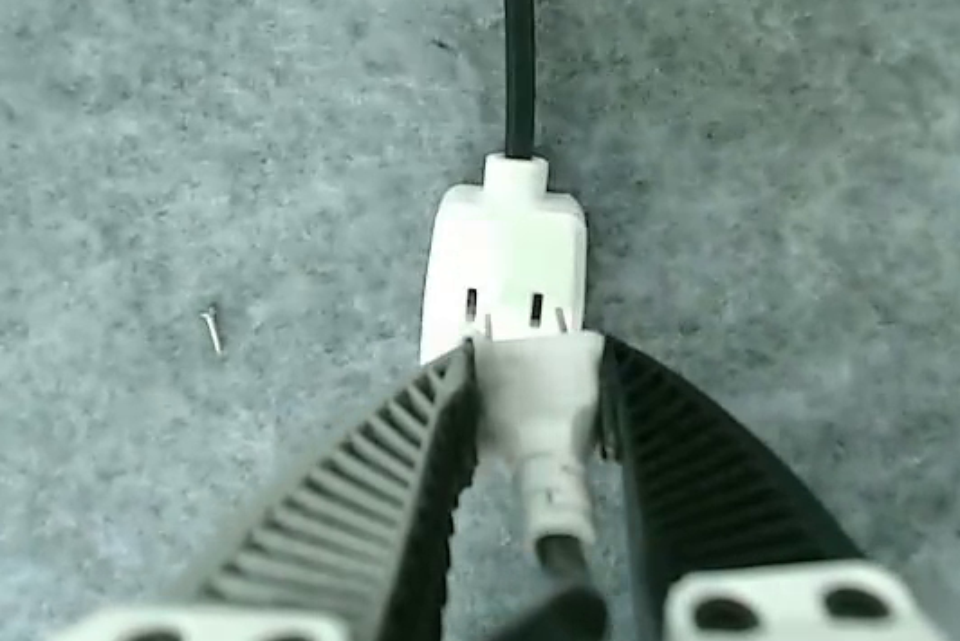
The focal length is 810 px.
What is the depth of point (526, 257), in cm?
14.8
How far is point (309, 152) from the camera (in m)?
0.159
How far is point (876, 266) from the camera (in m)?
0.173
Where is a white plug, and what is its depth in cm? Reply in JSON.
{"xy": [507, 251], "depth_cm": 14.8}
